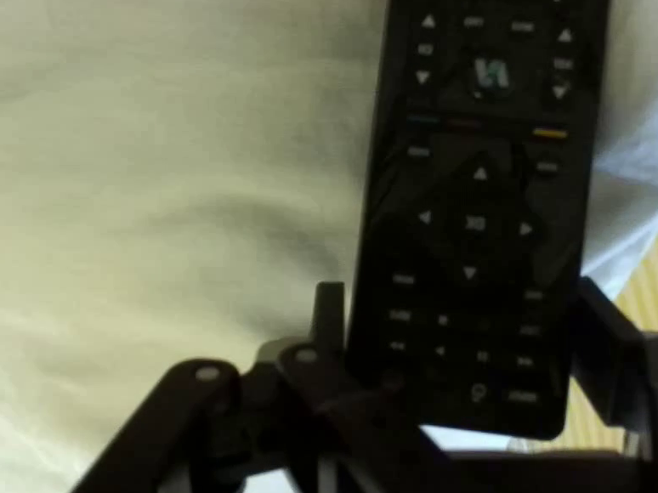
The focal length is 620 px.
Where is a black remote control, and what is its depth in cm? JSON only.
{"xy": [491, 65], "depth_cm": 14.7}
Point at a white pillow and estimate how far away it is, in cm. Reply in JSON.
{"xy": [83, 91], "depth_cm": 19.2}
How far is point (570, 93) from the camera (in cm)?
14.5
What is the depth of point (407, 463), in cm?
8.5
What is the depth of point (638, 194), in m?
0.167
